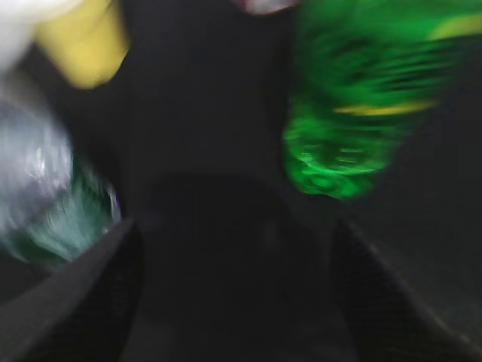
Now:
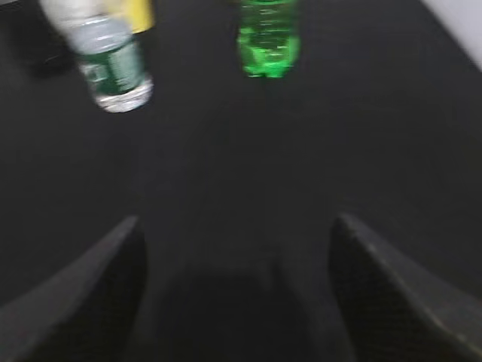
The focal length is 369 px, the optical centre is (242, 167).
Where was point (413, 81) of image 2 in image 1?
out of view
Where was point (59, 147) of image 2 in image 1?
out of view
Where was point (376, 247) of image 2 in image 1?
on the gripper
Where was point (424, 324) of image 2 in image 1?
on the gripper
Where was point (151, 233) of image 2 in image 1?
out of view
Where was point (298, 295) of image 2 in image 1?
out of view
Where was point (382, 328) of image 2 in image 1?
on the gripper
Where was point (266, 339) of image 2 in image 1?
out of view
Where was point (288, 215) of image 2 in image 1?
out of view
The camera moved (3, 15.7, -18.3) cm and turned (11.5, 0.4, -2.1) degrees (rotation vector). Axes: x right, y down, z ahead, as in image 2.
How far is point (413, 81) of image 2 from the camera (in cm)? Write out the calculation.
Same point in image 1: out of view, so can't triangulate
Estimated depth ~ 36.5 cm
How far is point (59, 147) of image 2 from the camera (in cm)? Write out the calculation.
Same point in image 1: out of view, so can't triangulate
Estimated depth ~ 33.5 cm
